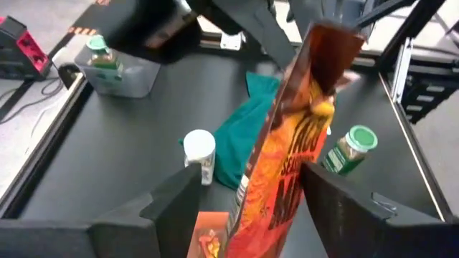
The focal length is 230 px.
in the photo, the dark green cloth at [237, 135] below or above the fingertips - above
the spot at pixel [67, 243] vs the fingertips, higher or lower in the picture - lower
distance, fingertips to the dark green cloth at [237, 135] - 34 centimetres
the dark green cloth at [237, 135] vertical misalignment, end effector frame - 10 centimetres down
